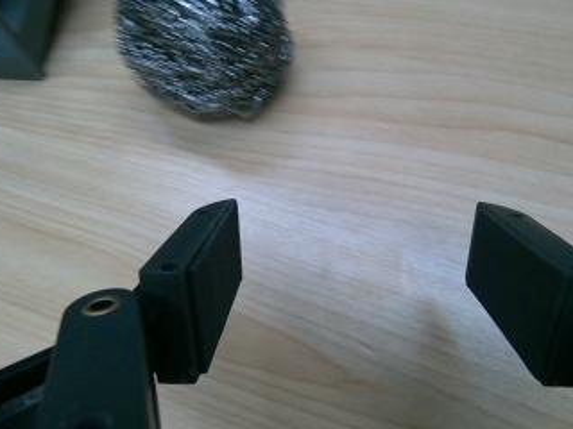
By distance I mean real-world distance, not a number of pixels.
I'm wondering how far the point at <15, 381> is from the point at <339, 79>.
151 millimeters
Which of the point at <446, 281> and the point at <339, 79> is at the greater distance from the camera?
The point at <339, 79>
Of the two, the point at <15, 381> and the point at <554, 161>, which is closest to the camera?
The point at <15, 381>
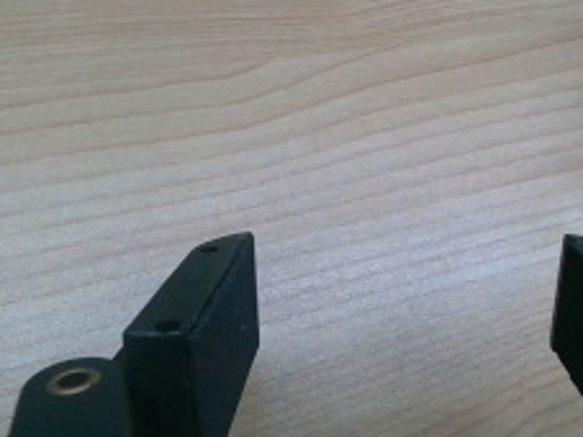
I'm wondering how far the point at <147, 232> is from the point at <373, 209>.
54 millimeters
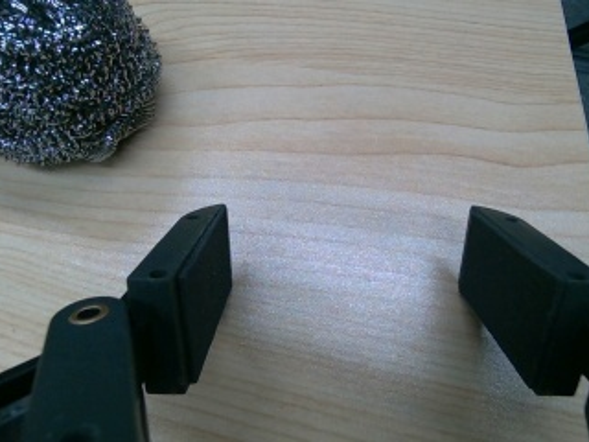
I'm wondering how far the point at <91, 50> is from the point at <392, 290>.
98 millimeters
